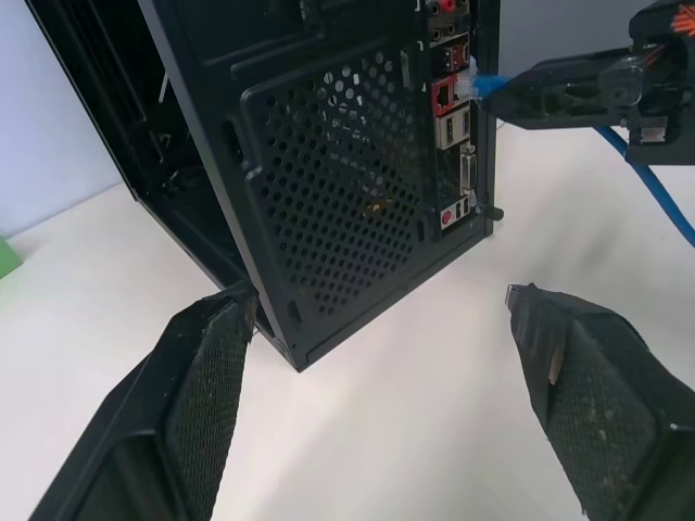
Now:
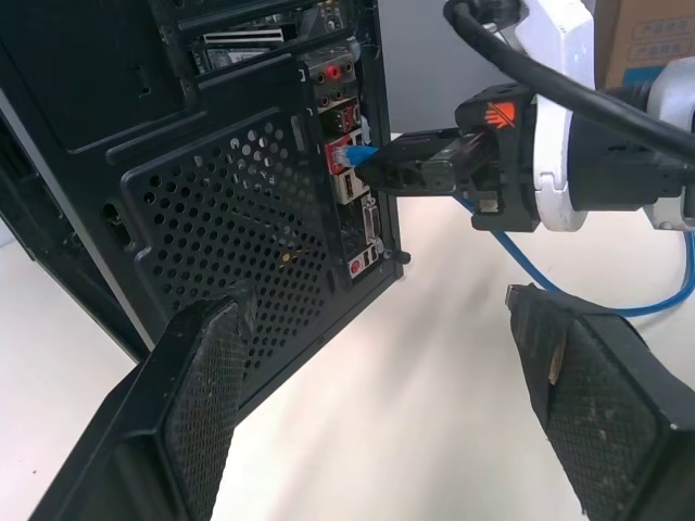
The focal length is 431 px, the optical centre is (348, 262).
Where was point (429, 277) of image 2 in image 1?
[521, 237]
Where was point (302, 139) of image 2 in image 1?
[409, 75]
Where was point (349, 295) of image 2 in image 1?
[437, 246]
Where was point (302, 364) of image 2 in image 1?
[385, 309]
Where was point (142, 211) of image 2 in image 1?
[257, 130]
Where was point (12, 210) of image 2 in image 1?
[121, 151]
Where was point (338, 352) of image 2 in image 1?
[422, 301]
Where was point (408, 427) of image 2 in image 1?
[493, 378]
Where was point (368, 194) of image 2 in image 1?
[468, 142]
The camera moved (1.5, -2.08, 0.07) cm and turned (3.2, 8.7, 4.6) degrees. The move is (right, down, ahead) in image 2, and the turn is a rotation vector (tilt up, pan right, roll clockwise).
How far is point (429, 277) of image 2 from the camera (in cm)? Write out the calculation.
In image 1: (521, 237)
Lens distortion: small
Without the rotation = (521, 237) rotated by (-3.2, -8.7, -4.6) degrees = (447, 251)
Shift in y = 251 - 277 = -26 px
Pixels from centre = 251 - 262 = -11 px
Depth = (focal length * move down - pixels from centre * move ahead) / shift = (431 * (-2.08) - (-11) * 0.07) / (-26) = (-896.48 - (-0.77)) / (-26) = -895.71 / (-26) = 34.5 cm
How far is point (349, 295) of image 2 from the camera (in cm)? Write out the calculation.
In image 1: (437, 246)
Lens distortion: small
Without the rotation = (437, 246) rotated by (-3.2, -8.7, -4.6) degrees = (370, 266)
Shift in y = 266 - 295 = -29 px
Pixels from centre = 266 - 262 = 4 px
Depth = (focal length * move down - pixels from centre * move ahead) / shift = (431 * (-2.08) - 4 * 0.07) / (-29) = (-896.48 - 0.28) / (-29) = -896.76 / (-29) = 30.9 cm
